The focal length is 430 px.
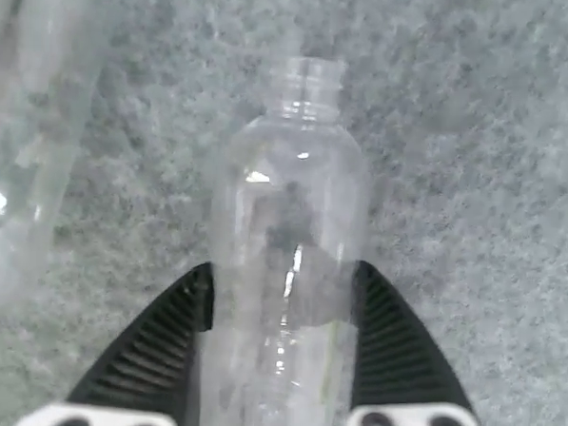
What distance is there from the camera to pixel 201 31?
12.6cm

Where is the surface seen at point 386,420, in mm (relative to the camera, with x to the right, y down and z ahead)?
(18, 37, 76)

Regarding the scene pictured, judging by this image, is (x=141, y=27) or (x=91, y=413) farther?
(x=141, y=27)

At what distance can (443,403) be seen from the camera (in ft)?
0.26

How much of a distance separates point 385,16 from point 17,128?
0.379 ft

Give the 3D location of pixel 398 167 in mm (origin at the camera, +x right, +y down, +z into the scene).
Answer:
(38, -15, 143)

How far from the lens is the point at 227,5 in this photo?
4.90 inches

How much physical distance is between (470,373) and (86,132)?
164 millimetres

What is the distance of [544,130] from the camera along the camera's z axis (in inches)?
5.61

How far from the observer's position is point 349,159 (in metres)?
0.13

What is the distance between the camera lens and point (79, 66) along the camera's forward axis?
12.6cm

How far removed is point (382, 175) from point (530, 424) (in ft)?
0.42

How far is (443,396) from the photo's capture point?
81mm

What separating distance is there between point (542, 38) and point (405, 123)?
5.0cm

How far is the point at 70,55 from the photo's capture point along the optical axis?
4.94 inches

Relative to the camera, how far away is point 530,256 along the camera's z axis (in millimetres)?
156

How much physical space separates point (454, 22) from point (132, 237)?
4.80 inches

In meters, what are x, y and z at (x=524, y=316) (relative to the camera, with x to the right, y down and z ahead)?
(0.092, 0.039, 0.163)

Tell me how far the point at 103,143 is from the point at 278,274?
0.07m

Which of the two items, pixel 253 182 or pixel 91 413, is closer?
pixel 91 413
